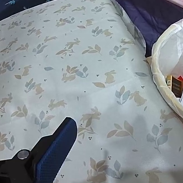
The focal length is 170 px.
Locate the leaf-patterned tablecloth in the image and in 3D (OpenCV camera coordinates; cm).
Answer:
[34, 81], at (-10.0, -1.4, 29.2)

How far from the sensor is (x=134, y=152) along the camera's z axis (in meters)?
0.198

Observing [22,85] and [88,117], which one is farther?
[22,85]

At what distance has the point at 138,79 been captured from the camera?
247mm

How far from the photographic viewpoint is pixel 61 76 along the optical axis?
284mm

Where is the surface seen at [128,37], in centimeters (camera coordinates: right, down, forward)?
(6.7, -10.2, 30.8)

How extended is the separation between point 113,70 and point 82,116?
8.7 centimetres

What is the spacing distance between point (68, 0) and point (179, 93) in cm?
38.0

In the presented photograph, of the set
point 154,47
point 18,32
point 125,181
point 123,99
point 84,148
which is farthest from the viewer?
point 18,32

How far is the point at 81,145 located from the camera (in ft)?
0.718

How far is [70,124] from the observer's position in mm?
105

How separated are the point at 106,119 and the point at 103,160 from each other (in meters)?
0.055

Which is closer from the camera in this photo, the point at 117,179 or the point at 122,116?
the point at 117,179

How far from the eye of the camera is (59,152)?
3.61 inches

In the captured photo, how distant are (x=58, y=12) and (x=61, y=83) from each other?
0.719 ft

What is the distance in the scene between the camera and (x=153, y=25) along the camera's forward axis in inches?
25.83

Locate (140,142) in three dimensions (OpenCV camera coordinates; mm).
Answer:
(57, 64, 202)

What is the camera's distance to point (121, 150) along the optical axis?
203mm
